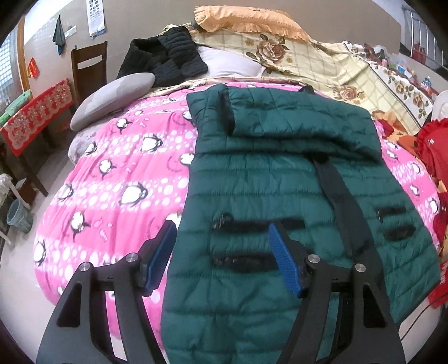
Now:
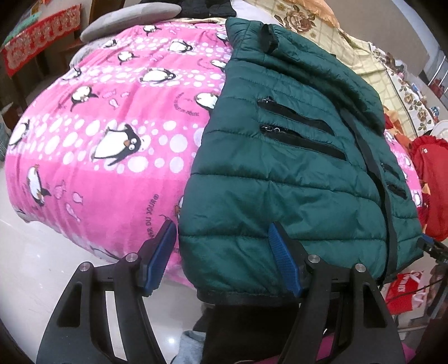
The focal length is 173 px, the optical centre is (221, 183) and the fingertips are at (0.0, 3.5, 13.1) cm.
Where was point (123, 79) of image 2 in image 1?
[106, 202]
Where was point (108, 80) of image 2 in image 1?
[95, 204]
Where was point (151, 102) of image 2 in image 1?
[130, 234]
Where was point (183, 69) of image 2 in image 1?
[154, 178]
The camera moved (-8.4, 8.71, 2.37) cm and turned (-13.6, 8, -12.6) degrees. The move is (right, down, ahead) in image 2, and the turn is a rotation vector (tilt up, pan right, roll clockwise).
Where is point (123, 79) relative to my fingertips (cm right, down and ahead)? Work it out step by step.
Match in image 1: (106, 202)
Lens distortion: significant, but it mostly cancels in the depth
With the camera's turn undone = (106, 202) rotated by (13.6, -8, 12.6) degrees = (68, 129)
Parallax in x = 68 − 123 = -55 px
Pixels from centre = 68 − 221 = -153 px
Depth = (focal length × move right − pixels from centre × move ahead) / parallax = (173 × (-8.4) − (-153) × 2.37) / (-55) = (-1453.2 − (-362.61)) / (-55) = -1090.59 / (-55) = 19.8 cm
Right of the camera ≈ -15.2 cm
Down from the camera ≈ -16.1 cm
Offset = (right, down, depth) − fingertips = (-15.2, -16.1, 19.8) − (0.0, 3.5, 13.1) = (-15.2, -19.6, 6.7) cm
Between the fingers? no
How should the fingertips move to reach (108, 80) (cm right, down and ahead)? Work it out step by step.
Match in image 1: (95, 204)
Lens distortion: significant, but it mostly cancels in the depth
With the camera's turn undone = (95, 204) rotated by (13.6, -8, 12.6) degrees = (53, 128)
Parallax in x = 53 − 108 = -55 px
Pixels from centre = 53 − 221 = -168 px
Depth = (focal length × move right − pixels from centre × move ahead) / parallax = (173 × (-8.4) − (-168) × 2.37) / (-55) = (-1453.2 − (-398.16)) / (-55) = -1055.04 / (-55) = 19.2 cm
Right of the camera ≈ -17.8 cm
Down from the camera ≈ -16.1 cm
Offset = (right, down, depth) − fingertips = (-17.8, -16.1, 19.2) − (0.0, 3.5, 13.1) = (-17.8, -19.6, 6.1) cm
Between the fingers? no
